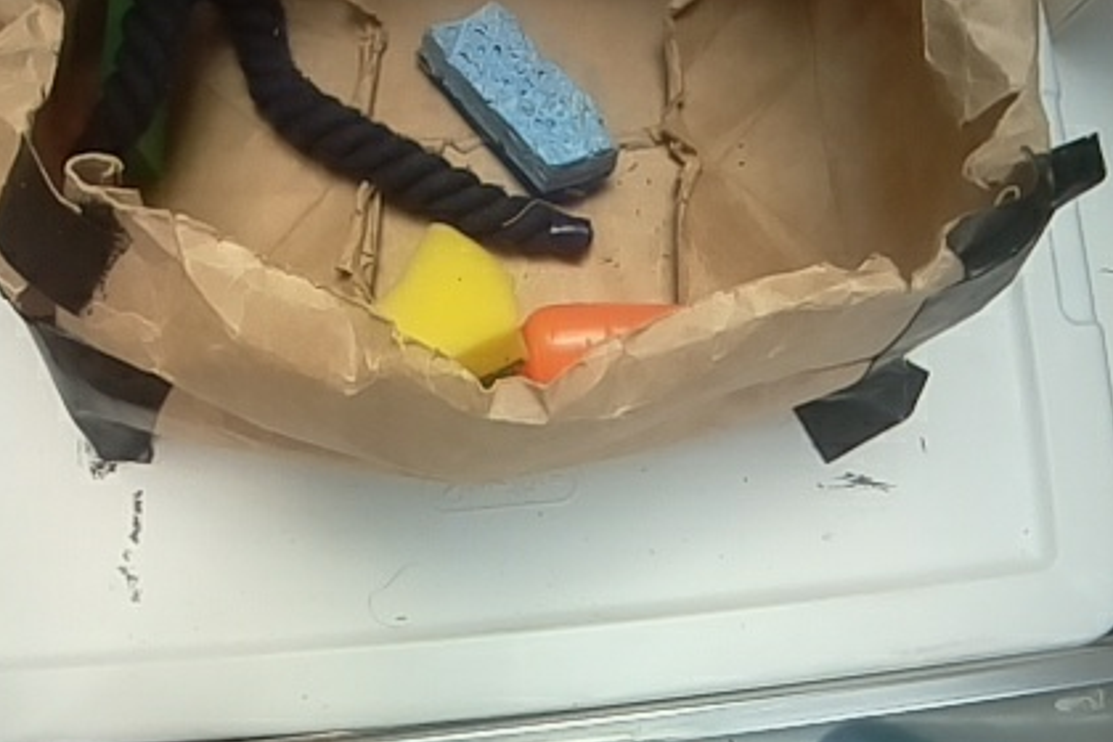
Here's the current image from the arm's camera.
The real-world width of the blue sponge near (539, 120) is close to 1.2 inches.
The maximum extent of the blue sponge near (539, 120) is roughly 2.8 inches.
As far as I can tell, the blue sponge near (539, 120) is 10.9 inches from the camera.
